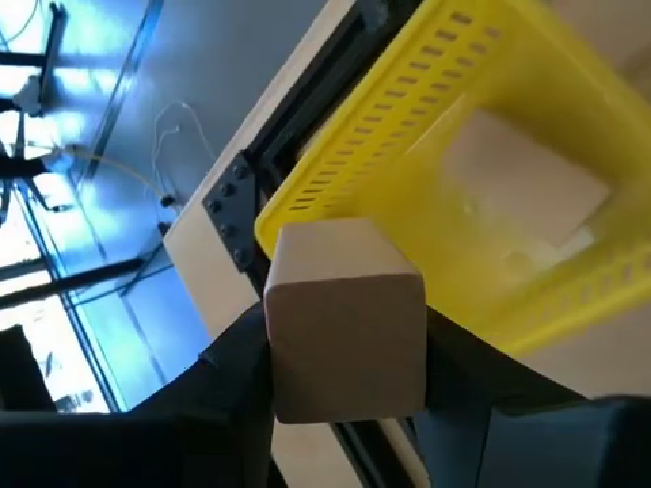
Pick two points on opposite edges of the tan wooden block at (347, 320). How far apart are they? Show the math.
Physical size ≈ 3.0 cm
Endpoints: (265, 326), (426, 315)
Size in pixels = √((426 − 265)² + (326 − 315)²) = 161 px
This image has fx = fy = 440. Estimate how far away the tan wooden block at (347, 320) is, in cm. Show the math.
Depth = focal length × physical size ÷ size in pixels = 440 × 3.0 ÷ 161 = 8.2 cm
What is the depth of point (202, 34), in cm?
155.8
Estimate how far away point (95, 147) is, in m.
2.36
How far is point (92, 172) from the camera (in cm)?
244.4
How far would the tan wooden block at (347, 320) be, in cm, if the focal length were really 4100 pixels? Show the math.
Depth = focal length × physical size ÷ size in pixels = 4100 × 3.0 ÷ 161 = 76.4 cm
